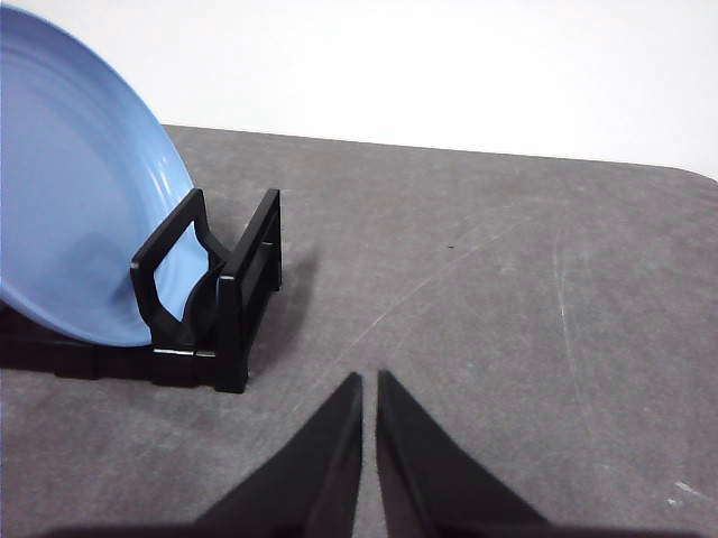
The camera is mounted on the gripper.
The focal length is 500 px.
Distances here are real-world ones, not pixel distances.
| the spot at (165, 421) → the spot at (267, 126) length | 51 cm |
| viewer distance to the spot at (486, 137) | 68 cm |
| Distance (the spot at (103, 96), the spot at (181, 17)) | 35 cm |
